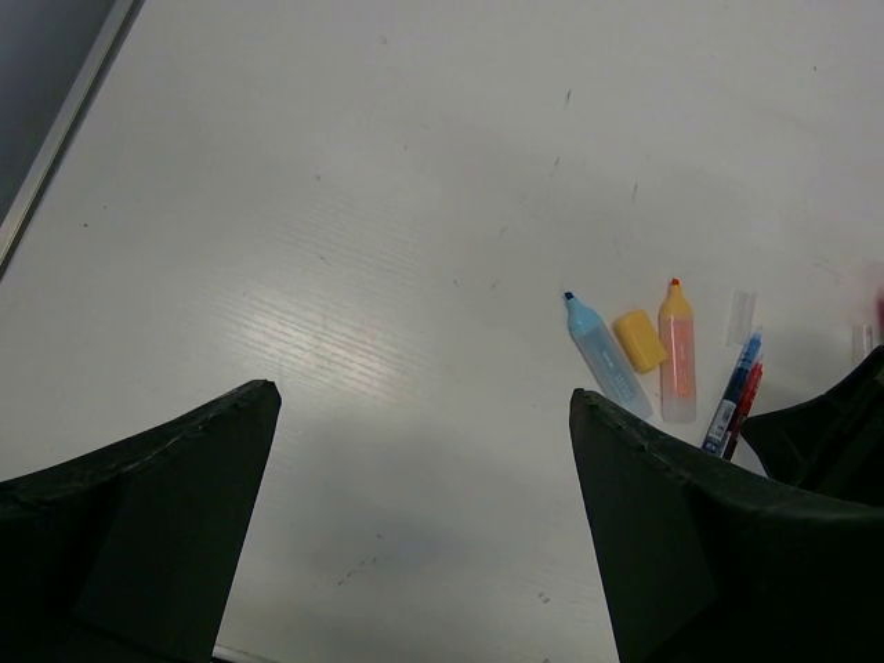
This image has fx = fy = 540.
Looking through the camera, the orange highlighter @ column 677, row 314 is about 38.7 centimeters away.
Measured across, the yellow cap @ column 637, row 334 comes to 2.5 centimeters.
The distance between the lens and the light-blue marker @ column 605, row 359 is 37.2 centimeters.
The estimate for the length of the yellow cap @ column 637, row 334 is 4.2 centimeters.
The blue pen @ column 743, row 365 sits 40.0 centimeters from the camera.
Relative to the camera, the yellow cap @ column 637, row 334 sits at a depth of 37.5 centimeters.
